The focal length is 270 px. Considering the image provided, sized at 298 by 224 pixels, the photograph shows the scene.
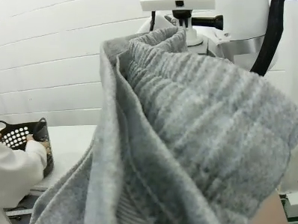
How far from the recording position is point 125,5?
63.92 inches

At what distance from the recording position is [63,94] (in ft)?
6.10

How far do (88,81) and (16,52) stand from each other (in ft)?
1.96

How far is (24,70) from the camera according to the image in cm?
183.2

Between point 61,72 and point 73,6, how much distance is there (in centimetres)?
46.7

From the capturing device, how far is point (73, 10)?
1.66 metres

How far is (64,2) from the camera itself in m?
1.65

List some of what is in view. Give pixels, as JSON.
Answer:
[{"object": "gathered grey fabric", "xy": [174, 162]}]

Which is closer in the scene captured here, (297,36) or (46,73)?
(297,36)

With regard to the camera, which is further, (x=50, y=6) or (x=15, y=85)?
(x=15, y=85)

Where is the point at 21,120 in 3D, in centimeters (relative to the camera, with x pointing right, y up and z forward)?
(-100.6, -5.8, 199.0)

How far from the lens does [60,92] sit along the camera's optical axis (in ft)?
6.09

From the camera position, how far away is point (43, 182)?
1.01 metres

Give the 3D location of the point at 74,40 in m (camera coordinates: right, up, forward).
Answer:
(-0.488, 0.483, 1.725)

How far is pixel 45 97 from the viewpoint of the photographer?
6.196ft

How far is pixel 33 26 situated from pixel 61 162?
109.4 centimetres

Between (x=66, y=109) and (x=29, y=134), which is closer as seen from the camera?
(x=29, y=134)

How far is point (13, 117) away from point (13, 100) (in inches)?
6.11
